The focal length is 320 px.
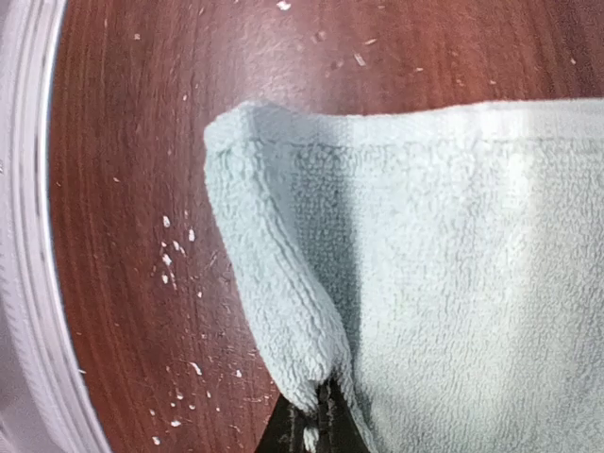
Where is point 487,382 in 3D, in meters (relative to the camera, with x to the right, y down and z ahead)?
(0.053, 0.046, 0.075)

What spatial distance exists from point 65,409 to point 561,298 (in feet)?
1.058

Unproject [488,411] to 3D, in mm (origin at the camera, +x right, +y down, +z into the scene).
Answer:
(56, 57, 76)

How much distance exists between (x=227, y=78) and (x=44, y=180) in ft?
0.457

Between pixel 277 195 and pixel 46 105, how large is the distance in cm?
17.3

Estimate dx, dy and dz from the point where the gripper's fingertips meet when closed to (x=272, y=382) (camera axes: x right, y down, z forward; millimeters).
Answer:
(-14, 4, 16)

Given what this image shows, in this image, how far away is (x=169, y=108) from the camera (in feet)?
0.352

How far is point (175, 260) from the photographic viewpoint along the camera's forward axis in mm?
114

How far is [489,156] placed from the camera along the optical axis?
0.072 metres

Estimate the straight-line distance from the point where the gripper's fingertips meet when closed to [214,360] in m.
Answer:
0.044

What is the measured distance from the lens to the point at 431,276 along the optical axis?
0.256 feet

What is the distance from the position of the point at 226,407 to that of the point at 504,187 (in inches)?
5.10

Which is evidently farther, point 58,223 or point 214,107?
point 58,223

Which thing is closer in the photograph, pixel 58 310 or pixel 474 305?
pixel 474 305

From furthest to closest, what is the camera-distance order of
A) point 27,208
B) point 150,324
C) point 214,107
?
point 27,208 → point 150,324 → point 214,107

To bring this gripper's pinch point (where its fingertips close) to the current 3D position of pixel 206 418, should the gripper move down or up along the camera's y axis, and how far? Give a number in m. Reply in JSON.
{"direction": "down", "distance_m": 0.034}

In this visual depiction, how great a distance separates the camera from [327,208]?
86mm

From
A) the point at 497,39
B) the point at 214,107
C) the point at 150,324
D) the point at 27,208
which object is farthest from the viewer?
the point at 27,208

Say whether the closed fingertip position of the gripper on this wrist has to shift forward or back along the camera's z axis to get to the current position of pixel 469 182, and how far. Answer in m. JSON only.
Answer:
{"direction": "back", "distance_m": 0.018}

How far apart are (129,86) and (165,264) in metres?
0.077

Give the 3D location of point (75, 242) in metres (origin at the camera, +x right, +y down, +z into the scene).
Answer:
(-0.122, 0.009, 0.138)

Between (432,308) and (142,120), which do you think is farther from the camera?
(142,120)

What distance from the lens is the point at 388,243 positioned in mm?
82

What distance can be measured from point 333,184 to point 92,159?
118mm

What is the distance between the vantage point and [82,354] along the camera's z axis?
0.504 ft

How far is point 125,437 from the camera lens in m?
0.155

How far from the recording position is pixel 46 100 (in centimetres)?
13.9
